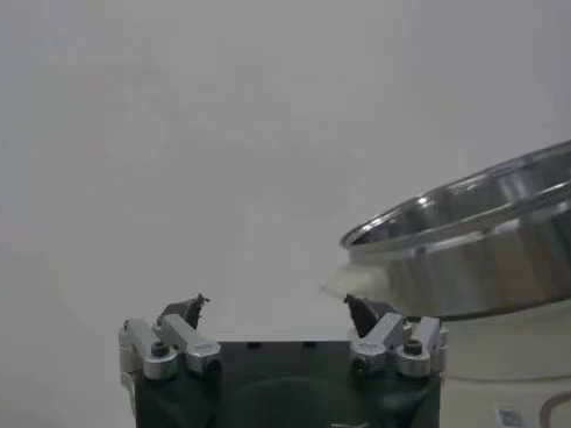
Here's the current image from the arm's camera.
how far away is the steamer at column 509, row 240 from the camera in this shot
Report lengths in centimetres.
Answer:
About 26.4cm.
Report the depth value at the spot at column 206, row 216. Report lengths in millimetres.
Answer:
About 669mm.
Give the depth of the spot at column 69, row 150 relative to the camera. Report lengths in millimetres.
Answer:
About 614mm.
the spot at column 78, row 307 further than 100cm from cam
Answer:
No.
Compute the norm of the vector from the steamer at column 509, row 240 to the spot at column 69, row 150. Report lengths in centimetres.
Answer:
About 63.1cm.
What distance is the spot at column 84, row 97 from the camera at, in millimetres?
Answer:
About 623mm.
